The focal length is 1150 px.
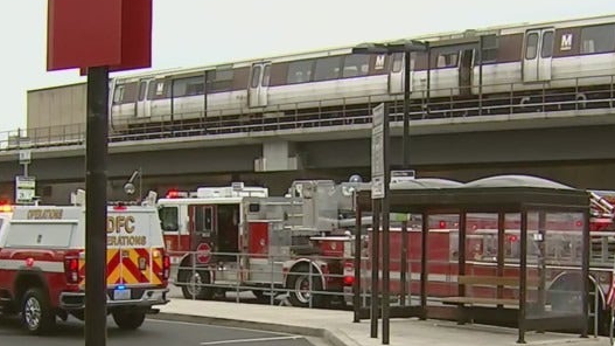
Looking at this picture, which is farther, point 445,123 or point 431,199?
point 445,123

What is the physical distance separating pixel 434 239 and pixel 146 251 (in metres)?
5.68

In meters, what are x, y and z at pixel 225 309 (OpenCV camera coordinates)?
(-1.76, 2.92, 24.69)

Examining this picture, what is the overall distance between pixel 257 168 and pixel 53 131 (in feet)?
73.3

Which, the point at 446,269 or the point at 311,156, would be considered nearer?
the point at 446,269

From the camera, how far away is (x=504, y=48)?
132 ft

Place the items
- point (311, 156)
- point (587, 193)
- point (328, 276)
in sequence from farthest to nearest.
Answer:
point (311, 156) > point (328, 276) > point (587, 193)

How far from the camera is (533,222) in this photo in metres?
20.8

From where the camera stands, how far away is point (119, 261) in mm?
19581

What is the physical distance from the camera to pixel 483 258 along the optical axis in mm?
21619

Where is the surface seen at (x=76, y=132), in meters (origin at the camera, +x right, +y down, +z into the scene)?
(-13.25, -2.28, 66.75)

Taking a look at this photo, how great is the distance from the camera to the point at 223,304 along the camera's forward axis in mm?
26299

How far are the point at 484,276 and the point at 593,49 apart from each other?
18.1 m

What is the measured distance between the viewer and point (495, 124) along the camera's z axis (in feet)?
135

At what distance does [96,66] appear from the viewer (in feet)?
23.2

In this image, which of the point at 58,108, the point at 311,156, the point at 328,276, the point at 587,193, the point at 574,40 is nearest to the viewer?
the point at 587,193

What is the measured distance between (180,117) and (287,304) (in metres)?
25.8

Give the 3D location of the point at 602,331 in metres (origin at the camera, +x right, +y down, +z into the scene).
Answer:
(5.35, 2.86, 20.67)

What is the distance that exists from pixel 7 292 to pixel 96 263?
1407 centimetres

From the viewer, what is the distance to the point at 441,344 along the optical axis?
1821cm

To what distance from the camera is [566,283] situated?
19.7 m

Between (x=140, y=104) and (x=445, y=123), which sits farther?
(x=140, y=104)

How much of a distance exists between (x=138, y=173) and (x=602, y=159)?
2003 cm
